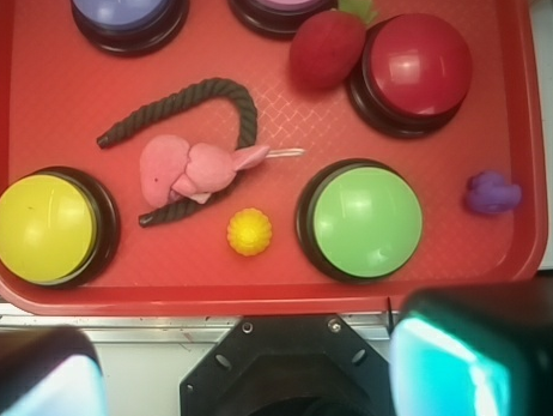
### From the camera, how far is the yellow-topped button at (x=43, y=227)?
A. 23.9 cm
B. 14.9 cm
A. 23.9 cm

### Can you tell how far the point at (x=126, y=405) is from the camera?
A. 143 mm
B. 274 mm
B. 274 mm

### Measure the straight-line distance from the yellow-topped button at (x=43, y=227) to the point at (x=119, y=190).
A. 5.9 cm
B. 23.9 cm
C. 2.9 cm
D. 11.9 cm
A. 5.9 cm

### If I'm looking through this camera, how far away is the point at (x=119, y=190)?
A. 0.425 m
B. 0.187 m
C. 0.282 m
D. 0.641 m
C. 0.282 m

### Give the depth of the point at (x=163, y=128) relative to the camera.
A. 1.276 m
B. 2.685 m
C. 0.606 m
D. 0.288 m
D. 0.288 m

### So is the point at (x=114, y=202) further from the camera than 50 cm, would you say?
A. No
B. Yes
A. No

